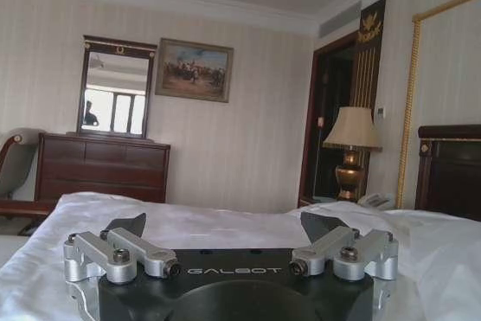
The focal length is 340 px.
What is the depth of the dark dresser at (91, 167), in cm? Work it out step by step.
Physical size ≈ 113.0 cm
Edge pixels: (38, 166), (167, 170)
Apparent size = √((167 − 38)² + (170 − 166)²) = 129 px
Depth = focal length × physical size / apparent size = 340 × 113.0 / 129 = 297.8 cm
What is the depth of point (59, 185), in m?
3.006
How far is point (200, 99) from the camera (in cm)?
370.6
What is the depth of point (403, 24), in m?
2.533
